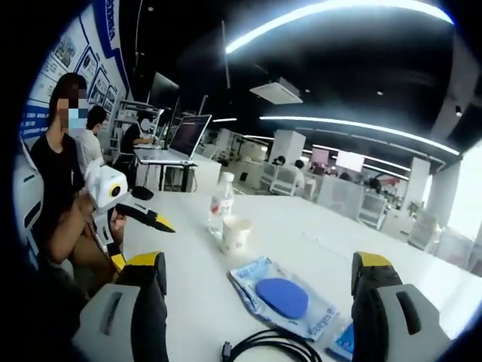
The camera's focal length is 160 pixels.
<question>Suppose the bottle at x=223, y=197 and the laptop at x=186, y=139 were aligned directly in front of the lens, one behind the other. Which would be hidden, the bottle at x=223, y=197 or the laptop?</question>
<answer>the laptop</answer>
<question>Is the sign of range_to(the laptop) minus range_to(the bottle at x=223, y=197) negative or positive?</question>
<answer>positive</answer>
